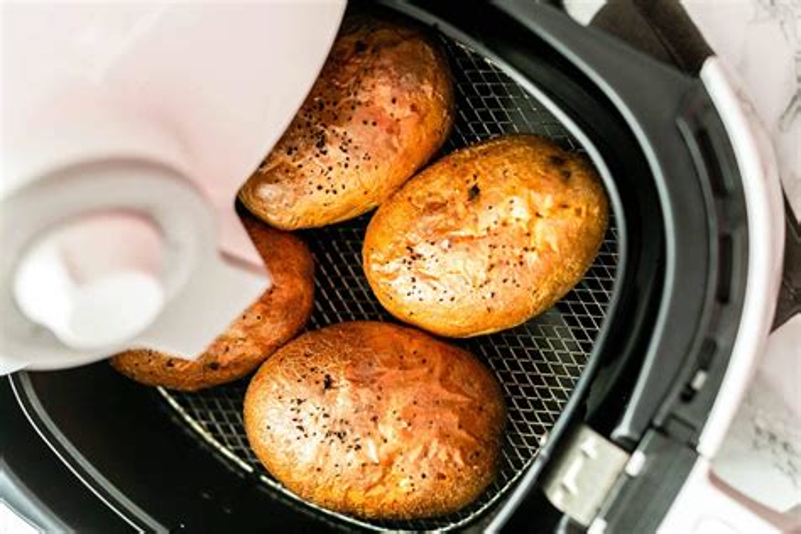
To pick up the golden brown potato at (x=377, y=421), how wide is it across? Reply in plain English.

Close to 7.9 cm.

